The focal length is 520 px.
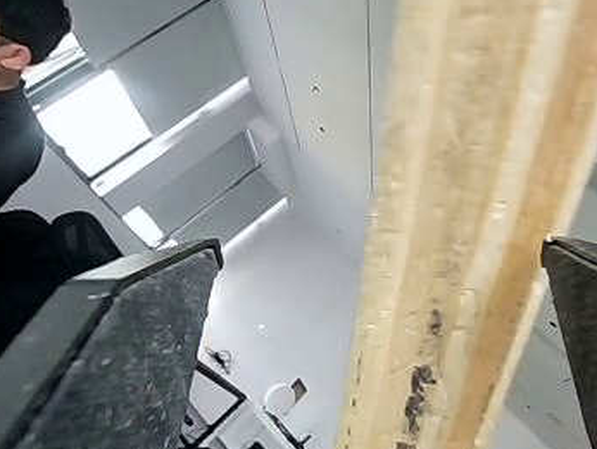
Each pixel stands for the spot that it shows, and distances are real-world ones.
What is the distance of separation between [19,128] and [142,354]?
1187 mm

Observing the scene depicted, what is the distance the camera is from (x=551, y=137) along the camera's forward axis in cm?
8.7

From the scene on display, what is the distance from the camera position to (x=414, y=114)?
90mm

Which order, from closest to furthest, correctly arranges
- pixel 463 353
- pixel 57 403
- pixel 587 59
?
1. pixel 57 403
2. pixel 587 59
3. pixel 463 353

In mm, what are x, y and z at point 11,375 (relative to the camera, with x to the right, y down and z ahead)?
(-31, 17, 63)

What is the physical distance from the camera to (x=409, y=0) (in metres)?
0.085

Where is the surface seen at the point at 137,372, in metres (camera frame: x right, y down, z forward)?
(-0.022, 0.020, 0.076)

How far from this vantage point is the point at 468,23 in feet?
0.269

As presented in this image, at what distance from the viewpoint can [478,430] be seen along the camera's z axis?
0.375ft

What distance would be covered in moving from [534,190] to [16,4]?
1170 mm

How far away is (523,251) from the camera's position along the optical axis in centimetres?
9.6

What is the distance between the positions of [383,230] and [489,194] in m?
0.021

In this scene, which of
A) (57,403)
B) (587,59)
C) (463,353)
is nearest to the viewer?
(57,403)

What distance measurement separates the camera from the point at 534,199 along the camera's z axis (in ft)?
0.301

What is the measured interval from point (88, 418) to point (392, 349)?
2.43 inches

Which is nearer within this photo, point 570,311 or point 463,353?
point 570,311

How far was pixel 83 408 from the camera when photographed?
6.4 centimetres

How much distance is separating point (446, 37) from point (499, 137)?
0.019m

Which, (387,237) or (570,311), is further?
(387,237)

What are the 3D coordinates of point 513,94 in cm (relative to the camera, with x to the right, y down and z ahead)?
(3.6, -2.2, 8.4)

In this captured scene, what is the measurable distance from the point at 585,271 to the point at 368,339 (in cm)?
4.8

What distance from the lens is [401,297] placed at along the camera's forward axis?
104 millimetres
